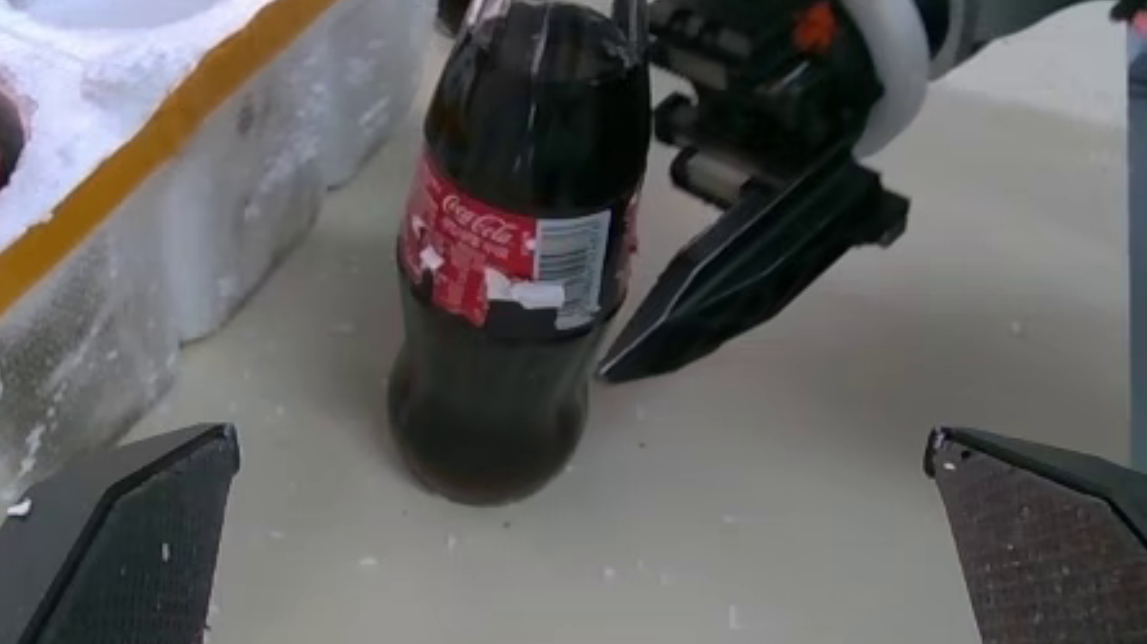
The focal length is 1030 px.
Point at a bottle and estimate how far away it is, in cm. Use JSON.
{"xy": [519, 225], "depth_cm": 20.7}
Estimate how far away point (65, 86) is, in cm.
22.6
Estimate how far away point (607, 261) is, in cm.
21.7
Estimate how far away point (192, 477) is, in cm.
8.9
